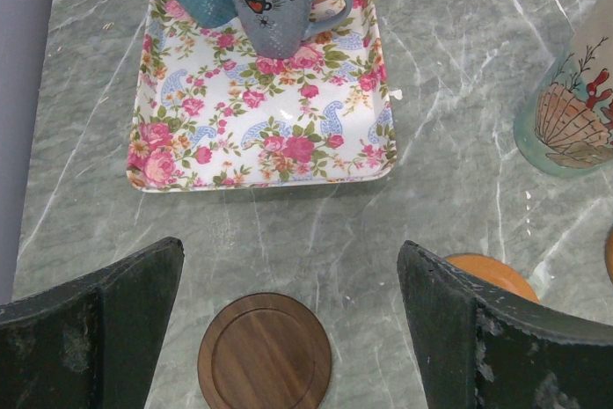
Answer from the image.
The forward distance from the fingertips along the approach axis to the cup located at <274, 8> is 207 millimeters.
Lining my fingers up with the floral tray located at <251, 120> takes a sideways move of 40 millimeters left.
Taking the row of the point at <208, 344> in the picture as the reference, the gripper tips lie above it.
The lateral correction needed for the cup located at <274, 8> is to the left.
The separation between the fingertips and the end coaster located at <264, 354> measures 139 millimeters.
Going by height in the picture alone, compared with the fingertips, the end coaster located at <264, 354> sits lower.
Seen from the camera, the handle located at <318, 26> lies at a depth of 321 millimeters.
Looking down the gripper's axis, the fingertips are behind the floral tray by 177 millimeters.
